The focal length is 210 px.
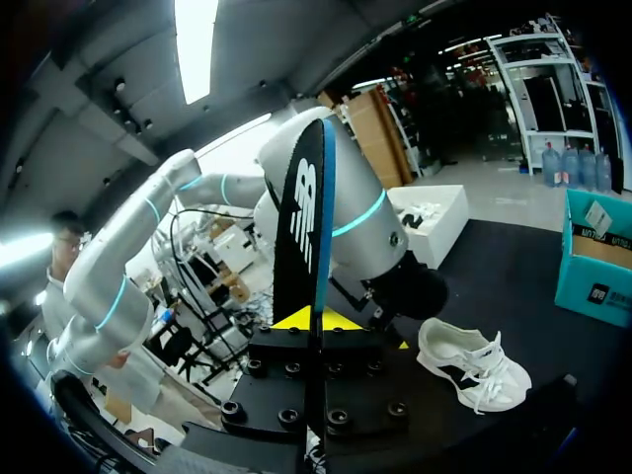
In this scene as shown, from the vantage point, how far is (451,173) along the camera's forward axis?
275.9 cm

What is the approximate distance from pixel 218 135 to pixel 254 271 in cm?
309.8

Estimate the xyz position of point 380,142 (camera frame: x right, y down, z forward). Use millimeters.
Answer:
(1077, -1498, 3163)

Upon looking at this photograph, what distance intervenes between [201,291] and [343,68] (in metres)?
4.66

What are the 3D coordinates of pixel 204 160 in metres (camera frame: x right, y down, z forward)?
(-2.466, -1.585, 3.965)

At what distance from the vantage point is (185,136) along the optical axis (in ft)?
12.06

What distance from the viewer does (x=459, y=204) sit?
595 mm

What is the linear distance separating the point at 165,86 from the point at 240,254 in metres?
3.25

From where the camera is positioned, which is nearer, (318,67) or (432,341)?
(432,341)

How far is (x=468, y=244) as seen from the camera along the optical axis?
56.1 cm

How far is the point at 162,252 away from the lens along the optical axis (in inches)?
55.46

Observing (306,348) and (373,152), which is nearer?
(306,348)

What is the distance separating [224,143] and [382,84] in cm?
347.0

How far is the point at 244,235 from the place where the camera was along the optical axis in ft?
12.33

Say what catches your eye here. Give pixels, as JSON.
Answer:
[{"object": "ceiling light", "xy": [195, 39]}]

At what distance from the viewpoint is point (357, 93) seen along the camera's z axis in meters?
3.86

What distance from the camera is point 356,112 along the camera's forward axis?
322.7cm

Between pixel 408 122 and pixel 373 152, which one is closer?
pixel 408 122
